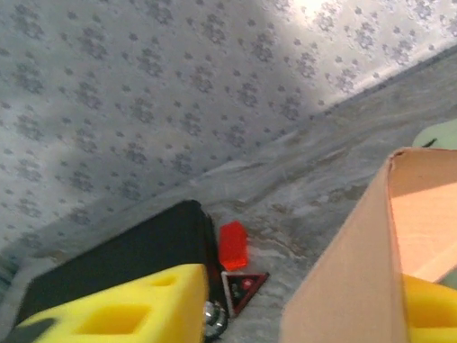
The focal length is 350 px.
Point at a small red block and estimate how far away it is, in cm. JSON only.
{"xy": [232, 232], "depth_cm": 49.4}
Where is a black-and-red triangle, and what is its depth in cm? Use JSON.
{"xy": [240, 286], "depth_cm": 44.9}
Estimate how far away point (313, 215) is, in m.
0.496
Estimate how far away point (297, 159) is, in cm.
60.3
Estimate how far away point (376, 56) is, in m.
0.649
